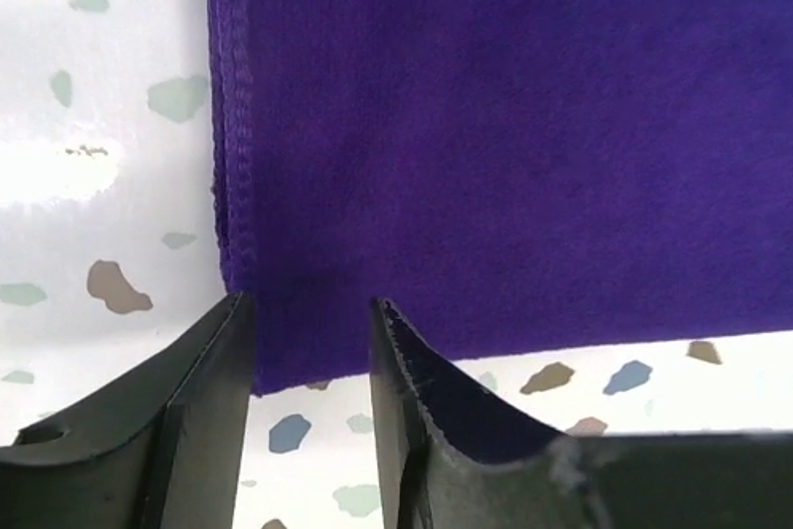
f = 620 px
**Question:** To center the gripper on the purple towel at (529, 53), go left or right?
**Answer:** right

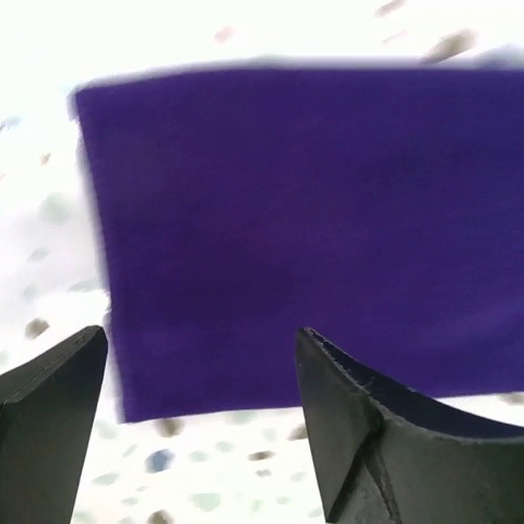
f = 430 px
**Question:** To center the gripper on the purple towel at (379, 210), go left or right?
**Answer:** right

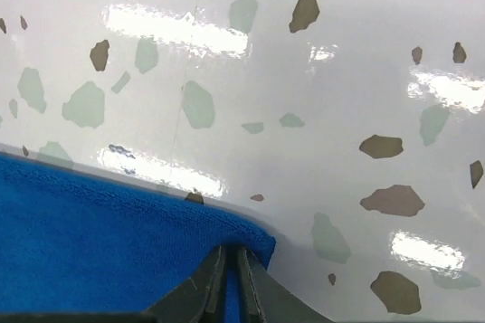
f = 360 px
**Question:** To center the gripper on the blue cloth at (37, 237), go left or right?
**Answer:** left

